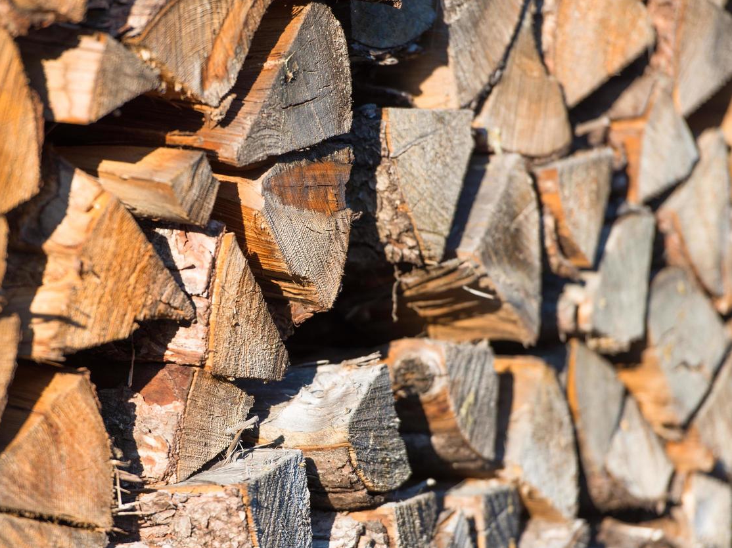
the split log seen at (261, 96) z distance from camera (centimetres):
95.4
